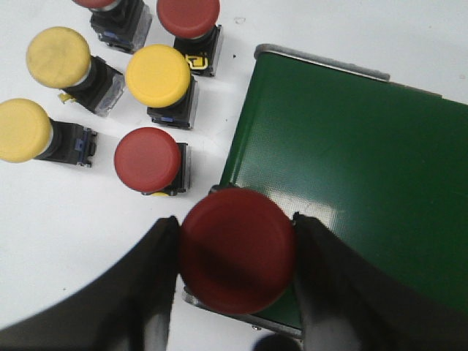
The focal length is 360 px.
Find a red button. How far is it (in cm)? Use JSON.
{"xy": [238, 251], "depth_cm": 11.2}
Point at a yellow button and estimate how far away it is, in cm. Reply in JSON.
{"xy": [57, 55], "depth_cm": 21.4}
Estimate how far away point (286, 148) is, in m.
0.211
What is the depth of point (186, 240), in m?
0.114
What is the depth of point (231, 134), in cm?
28.2
